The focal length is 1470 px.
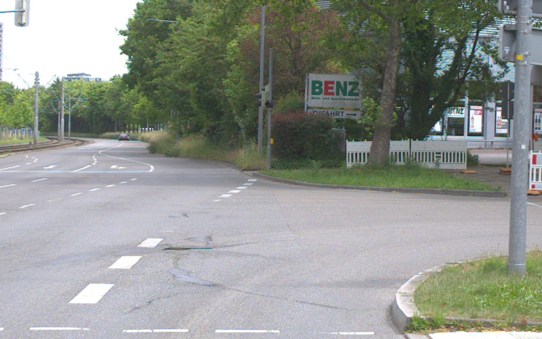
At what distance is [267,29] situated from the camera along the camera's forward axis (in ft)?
201

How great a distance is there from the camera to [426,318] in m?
11.1

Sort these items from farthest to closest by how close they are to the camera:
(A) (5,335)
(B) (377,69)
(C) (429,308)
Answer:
(B) (377,69) → (C) (429,308) → (A) (5,335)

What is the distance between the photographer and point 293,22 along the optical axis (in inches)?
2290

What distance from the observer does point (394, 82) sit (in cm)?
5313

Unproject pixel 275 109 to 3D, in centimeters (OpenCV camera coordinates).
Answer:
(14, -210, 5141)

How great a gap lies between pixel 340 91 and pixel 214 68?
15.5 metres

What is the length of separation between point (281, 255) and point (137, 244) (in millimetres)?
2299

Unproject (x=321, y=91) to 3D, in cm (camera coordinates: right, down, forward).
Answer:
(192, -292, 5532)

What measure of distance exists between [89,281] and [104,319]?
2.70 metres

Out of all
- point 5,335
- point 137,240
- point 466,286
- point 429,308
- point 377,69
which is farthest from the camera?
point 377,69

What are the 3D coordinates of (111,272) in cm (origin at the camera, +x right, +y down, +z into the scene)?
(-169, 108, 1547)

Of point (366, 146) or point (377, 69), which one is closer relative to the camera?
point (366, 146)

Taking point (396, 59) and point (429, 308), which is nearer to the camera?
point (429, 308)

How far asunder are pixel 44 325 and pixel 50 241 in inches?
327

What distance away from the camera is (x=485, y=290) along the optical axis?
12.7 meters

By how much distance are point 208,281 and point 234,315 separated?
2610 mm

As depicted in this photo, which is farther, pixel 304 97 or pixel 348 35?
pixel 304 97

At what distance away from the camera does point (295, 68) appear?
5878 centimetres

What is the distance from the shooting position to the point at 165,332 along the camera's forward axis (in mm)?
11245

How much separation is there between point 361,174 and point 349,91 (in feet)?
35.5

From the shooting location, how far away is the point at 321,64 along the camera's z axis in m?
59.2

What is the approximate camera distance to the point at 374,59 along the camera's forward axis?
173ft
